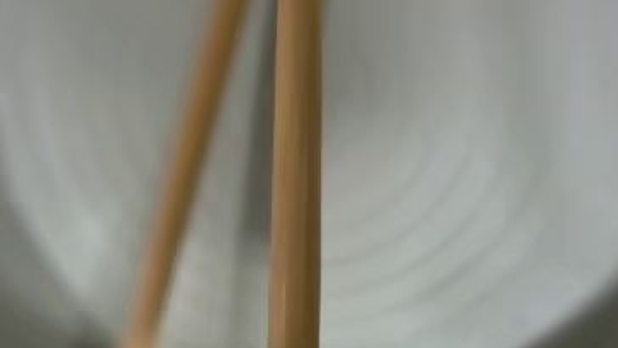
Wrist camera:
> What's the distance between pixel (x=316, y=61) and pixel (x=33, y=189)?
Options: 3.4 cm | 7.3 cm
7.3 cm
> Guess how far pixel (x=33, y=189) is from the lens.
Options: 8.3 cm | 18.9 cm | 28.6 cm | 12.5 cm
12.5 cm
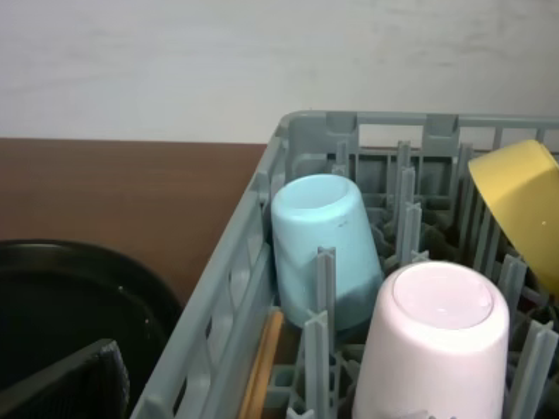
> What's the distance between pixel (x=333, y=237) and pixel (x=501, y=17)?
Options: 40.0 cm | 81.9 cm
40.0 cm
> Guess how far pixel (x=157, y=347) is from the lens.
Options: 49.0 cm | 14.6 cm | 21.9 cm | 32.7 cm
32.7 cm
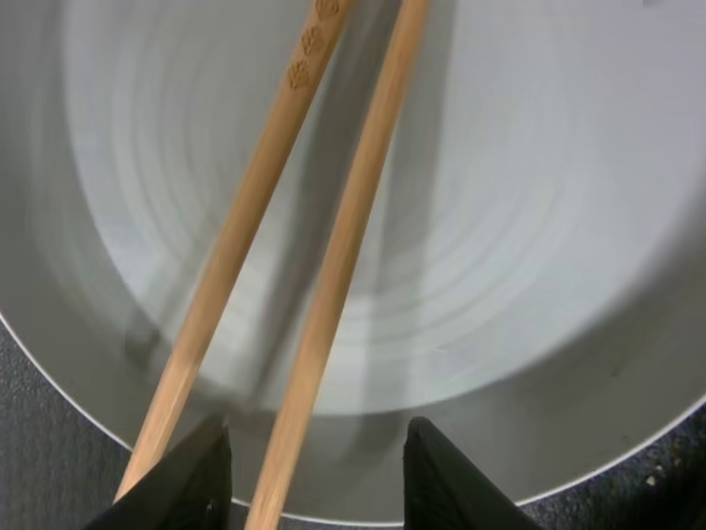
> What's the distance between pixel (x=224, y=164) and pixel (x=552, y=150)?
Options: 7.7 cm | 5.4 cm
7.7 cm
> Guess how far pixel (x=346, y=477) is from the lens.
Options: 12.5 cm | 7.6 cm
12.5 cm
